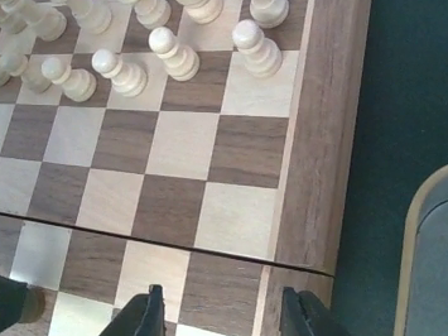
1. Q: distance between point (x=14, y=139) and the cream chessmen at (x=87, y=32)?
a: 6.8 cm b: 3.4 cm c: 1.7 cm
a
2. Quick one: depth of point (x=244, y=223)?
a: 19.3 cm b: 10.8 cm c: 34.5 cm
a
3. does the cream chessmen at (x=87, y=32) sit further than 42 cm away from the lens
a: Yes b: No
b
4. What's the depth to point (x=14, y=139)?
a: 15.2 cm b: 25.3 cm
b
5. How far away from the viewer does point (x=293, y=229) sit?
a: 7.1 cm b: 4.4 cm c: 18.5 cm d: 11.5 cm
c
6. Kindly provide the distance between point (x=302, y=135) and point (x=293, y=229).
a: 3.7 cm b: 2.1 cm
a
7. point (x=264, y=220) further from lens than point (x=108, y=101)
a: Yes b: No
b
